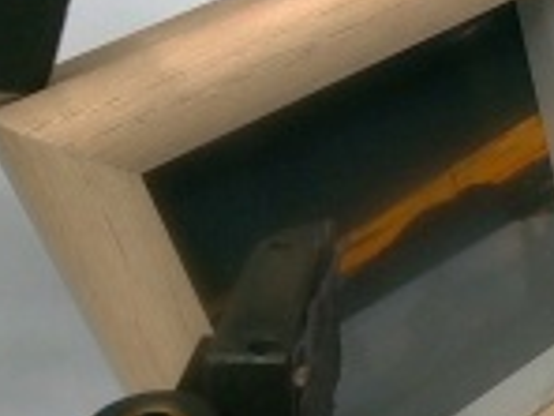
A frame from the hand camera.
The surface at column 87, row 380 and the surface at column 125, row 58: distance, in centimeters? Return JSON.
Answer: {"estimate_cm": 14.4}
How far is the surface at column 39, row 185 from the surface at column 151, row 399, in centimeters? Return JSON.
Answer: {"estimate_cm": 5.9}
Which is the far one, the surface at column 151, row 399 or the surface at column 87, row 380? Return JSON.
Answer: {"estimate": "surface at column 87, row 380"}
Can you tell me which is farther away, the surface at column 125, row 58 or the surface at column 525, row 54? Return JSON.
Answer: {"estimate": "surface at column 525, row 54"}
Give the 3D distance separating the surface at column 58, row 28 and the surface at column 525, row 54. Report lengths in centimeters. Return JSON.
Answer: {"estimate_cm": 8.9}
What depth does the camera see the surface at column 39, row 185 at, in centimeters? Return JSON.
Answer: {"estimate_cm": 12.5}
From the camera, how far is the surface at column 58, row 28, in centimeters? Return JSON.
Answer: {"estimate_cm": 11.6}
